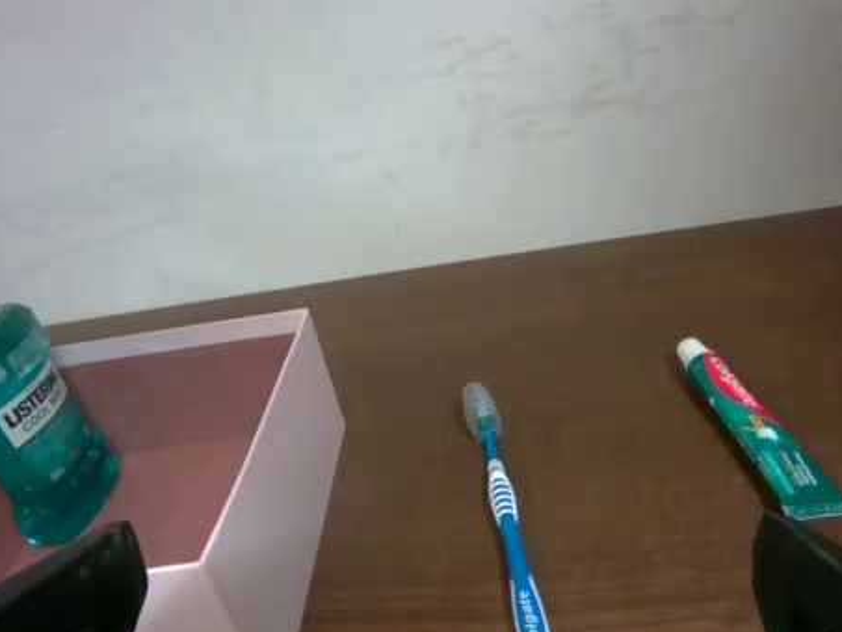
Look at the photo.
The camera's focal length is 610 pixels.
### A stop to keep the toothpaste tube at pixel (x=811, y=495) from being shoved away by the gripper should go on which side of the toothpaste tube at pixel (x=811, y=495), right or left, in the camera's view?
Options: left | right
right

### Should a hand pushing the toothpaste tube at pixel (x=811, y=495) toward the gripper rest on its right side, camera's view?
Options: no | yes
yes

